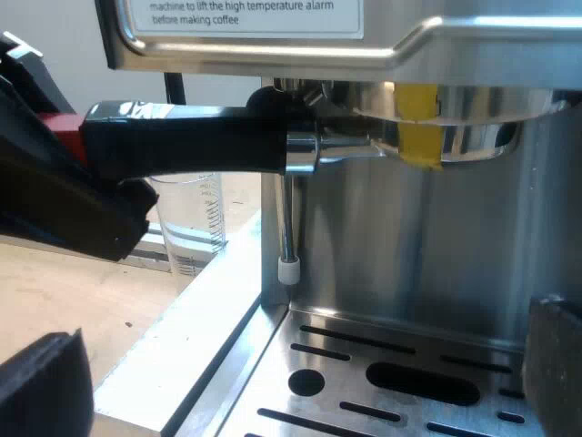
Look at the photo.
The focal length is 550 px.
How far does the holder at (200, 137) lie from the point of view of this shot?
Its depth is about 7.8 in.
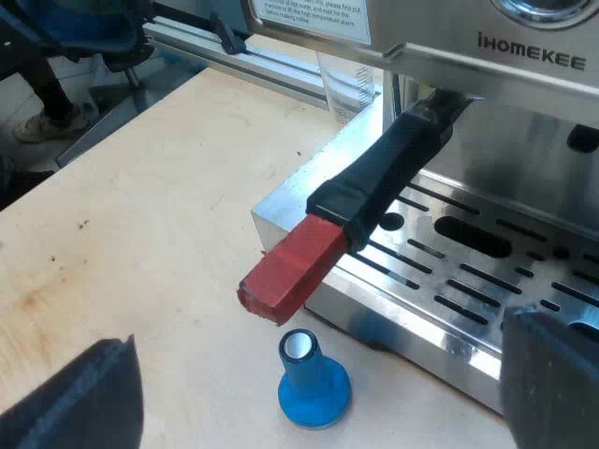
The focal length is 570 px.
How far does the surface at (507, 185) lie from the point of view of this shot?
Its depth is about 15.9 in.
